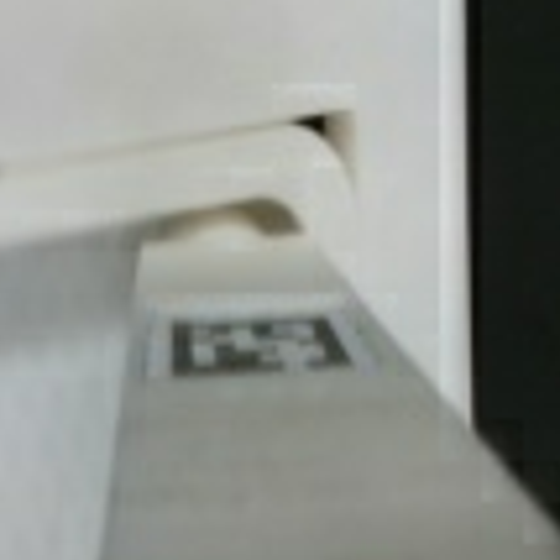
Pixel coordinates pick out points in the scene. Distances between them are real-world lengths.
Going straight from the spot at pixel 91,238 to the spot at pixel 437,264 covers 7 cm.
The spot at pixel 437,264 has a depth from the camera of 15 cm.
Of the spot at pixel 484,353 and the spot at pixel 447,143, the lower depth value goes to the spot at pixel 447,143.
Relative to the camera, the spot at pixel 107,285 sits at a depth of 17 cm.
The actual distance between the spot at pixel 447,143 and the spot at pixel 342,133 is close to 2 cm.
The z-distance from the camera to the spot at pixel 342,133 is 15 cm.
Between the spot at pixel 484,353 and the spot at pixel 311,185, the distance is 6 cm.
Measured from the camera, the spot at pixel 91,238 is 17 cm away.
